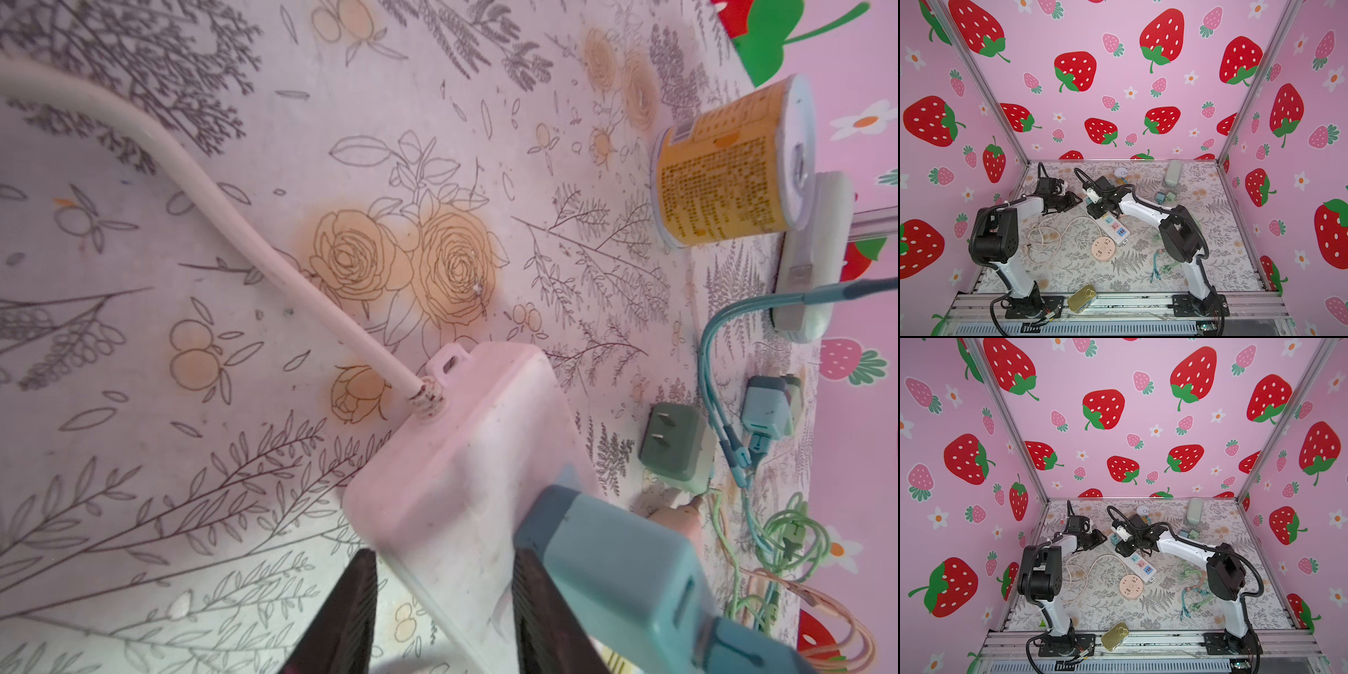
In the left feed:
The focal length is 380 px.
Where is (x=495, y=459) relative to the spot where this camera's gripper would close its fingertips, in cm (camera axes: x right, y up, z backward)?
(1.6, 2.0, -2.3)

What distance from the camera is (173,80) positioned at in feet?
0.30

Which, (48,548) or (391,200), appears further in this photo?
(391,200)

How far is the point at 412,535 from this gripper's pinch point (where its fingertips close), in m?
0.01

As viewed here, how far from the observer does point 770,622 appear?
44.1 centimetres

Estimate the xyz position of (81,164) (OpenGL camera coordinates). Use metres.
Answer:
(-0.078, 0.034, -0.081)

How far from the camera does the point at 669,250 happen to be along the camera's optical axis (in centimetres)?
25.4

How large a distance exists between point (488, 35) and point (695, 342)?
0.25m

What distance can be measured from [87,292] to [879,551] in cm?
91.5

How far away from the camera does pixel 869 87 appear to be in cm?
39.2

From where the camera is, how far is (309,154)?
0.362 ft

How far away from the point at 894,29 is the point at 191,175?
544mm

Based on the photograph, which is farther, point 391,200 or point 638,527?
point 391,200

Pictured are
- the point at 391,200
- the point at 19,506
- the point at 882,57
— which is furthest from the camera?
the point at 882,57

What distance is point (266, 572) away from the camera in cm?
10.4

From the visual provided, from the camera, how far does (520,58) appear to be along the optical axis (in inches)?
6.42

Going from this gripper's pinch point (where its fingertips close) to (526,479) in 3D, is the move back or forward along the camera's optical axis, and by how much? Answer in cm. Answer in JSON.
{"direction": "forward", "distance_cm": 3.1}

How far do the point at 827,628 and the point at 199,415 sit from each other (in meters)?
0.92

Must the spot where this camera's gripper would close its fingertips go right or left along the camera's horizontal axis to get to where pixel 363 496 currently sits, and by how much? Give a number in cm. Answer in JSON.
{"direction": "left", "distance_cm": 2.3}

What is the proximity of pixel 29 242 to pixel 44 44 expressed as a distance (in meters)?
0.04

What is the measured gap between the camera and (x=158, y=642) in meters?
0.09

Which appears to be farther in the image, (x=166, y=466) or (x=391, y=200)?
(x=391, y=200)

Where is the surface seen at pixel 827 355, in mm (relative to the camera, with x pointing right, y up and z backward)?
(636, -29, -632)

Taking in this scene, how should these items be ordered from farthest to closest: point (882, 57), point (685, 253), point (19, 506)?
point (882, 57), point (685, 253), point (19, 506)

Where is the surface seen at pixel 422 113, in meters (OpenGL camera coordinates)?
(-0.010, 0.072, -0.134)

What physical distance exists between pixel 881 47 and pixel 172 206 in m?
0.56

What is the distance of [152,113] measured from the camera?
0.09m
